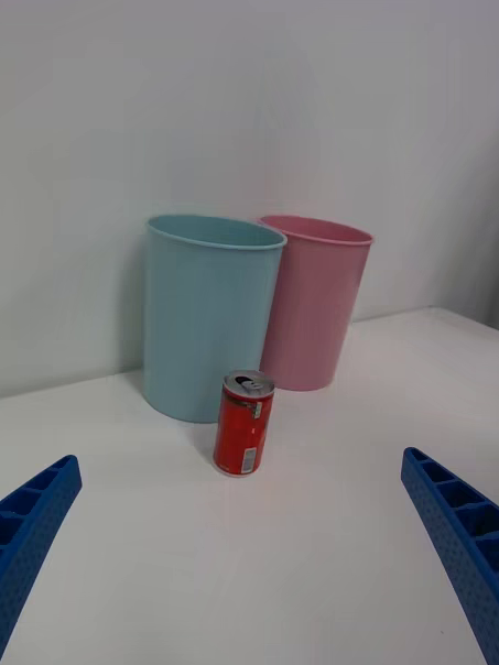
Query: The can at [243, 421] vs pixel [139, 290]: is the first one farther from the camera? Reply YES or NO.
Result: NO
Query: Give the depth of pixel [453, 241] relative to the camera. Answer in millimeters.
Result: Around 1004 mm.
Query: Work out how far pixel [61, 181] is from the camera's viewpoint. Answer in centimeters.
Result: I'd estimate 46.5 cm.
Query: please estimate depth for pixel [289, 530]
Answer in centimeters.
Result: Approximately 37.4 cm.
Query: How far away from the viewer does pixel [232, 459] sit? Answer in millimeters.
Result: It's 421 mm away.
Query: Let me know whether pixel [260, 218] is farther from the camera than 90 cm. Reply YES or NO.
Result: NO
